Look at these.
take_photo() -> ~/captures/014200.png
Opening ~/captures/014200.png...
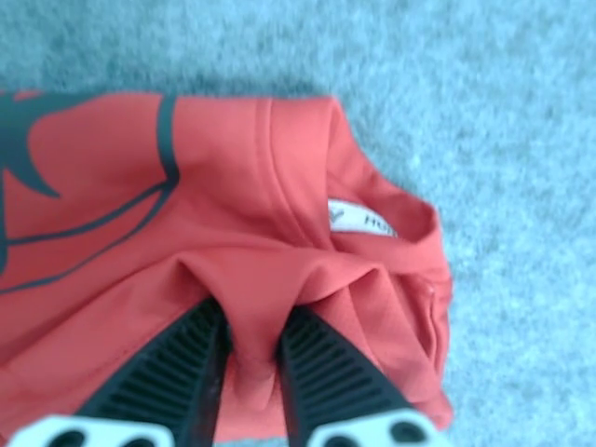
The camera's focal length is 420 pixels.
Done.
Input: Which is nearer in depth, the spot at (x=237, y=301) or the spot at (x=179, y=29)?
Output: spot at (x=237, y=301)
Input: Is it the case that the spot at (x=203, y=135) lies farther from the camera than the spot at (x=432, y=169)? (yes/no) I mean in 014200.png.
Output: No.
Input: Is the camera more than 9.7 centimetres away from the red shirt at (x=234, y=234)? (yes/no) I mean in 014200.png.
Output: Yes.
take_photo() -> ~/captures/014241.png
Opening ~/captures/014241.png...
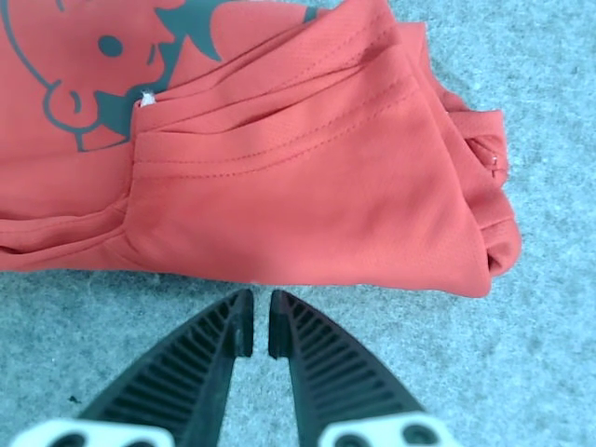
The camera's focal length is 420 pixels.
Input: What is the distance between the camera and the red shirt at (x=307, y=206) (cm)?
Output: 14.2
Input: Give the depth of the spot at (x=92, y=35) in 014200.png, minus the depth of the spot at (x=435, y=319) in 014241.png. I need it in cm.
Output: -3.0
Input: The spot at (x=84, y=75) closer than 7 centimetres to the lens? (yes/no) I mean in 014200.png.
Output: No.
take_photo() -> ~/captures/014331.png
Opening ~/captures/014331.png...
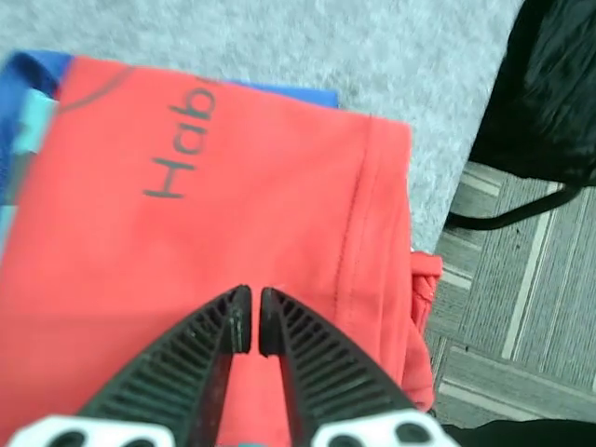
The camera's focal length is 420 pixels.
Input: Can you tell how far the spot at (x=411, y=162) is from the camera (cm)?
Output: 22.7
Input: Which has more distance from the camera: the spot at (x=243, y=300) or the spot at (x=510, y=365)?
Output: spot at (x=510, y=365)
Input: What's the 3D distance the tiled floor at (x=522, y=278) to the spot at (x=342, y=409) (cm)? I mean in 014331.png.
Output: 111.2
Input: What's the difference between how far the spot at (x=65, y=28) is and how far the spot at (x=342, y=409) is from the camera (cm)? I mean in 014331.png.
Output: 13.2
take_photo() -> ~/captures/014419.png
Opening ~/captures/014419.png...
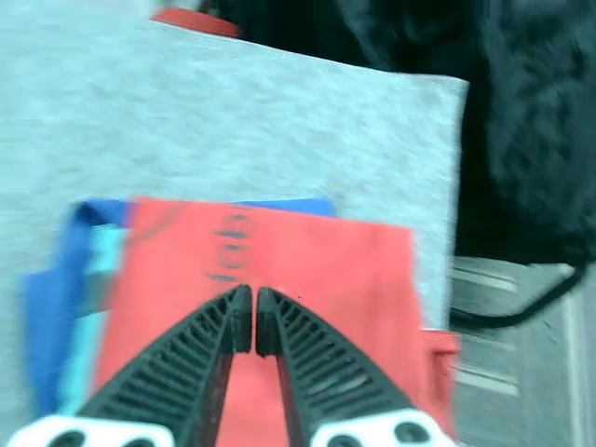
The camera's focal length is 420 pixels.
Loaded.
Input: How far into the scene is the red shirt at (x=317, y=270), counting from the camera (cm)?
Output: 21.1
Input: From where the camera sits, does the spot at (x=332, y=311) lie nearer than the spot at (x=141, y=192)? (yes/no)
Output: Yes.
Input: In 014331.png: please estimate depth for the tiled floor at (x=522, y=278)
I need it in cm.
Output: 104.3
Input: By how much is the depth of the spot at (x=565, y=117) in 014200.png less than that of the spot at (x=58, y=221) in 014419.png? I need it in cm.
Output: 13.6
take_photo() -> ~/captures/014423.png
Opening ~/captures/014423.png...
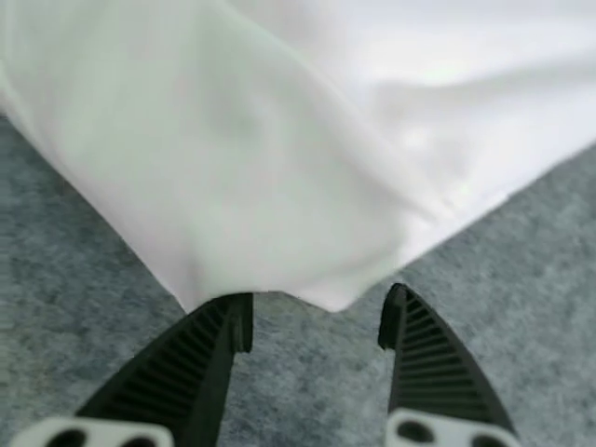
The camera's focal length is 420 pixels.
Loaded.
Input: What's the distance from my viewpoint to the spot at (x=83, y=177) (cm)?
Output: 13.4
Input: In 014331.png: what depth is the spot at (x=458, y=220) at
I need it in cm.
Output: 99.9
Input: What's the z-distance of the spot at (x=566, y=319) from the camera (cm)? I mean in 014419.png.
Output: 101.5
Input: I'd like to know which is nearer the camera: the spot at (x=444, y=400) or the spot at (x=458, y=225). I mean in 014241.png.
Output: spot at (x=458, y=225)
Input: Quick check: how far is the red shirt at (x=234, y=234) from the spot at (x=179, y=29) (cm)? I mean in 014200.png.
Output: 6.8
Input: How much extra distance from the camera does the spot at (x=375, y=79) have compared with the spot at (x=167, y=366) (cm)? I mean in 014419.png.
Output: 22.8
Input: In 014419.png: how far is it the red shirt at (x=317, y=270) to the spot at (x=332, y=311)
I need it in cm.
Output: 2.1
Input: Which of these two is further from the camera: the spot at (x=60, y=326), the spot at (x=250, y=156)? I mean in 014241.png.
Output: spot at (x=60, y=326)
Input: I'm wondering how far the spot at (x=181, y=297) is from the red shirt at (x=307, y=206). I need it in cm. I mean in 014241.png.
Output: 7.2
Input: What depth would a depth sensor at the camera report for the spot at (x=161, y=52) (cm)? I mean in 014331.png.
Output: 21.8
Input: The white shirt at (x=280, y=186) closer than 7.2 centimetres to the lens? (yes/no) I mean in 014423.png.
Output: No.
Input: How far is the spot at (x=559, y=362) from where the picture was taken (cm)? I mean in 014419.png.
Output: 97.8
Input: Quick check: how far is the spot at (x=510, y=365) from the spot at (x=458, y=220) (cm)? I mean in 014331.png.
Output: 37.7
